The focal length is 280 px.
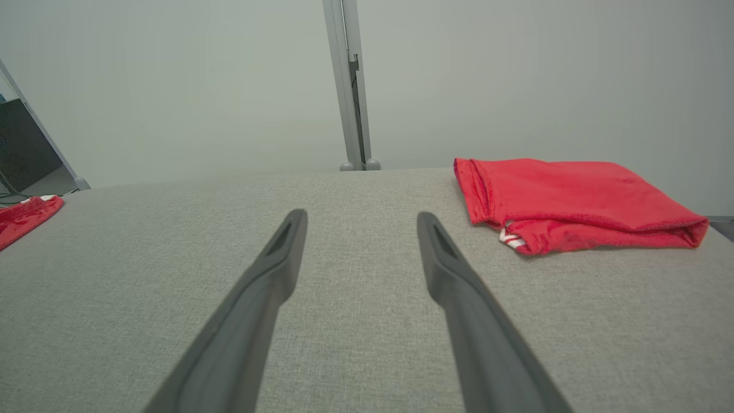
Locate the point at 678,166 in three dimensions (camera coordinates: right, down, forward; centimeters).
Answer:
(75.1, -9.0, 63.4)

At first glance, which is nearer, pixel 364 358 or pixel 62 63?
pixel 364 358

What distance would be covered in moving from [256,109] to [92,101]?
1.658 feet

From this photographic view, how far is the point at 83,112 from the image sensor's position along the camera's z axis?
787mm

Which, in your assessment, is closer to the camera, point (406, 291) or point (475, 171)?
point (406, 291)

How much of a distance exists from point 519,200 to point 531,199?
14 mm

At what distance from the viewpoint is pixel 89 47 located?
673 millimetres

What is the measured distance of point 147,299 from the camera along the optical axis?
0.851 feet

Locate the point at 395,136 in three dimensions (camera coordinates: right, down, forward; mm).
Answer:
(77, -169, 708)

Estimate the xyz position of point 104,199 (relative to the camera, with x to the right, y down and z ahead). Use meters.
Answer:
(-0.463, -0.008, 0.482)

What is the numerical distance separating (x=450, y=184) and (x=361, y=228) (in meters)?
0.147

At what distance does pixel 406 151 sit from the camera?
72.8 cm

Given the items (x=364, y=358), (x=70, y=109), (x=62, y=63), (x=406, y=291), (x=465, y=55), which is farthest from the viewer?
(x=70, y=109)

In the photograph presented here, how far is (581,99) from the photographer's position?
59.5 centimetres

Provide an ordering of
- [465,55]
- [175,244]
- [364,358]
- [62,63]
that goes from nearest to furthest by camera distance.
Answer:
[364,358] < [175,244] < [465,55] < [62,63]

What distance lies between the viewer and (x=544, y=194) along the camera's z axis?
0.978 feet

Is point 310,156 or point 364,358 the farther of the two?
point 310,156

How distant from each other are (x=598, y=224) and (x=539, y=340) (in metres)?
0.143

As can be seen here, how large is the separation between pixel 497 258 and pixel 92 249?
18.57 inches

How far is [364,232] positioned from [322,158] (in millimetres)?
492

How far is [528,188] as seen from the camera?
309mm

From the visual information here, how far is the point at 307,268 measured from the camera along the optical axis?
26.9 cm

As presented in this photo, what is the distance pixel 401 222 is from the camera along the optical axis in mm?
313
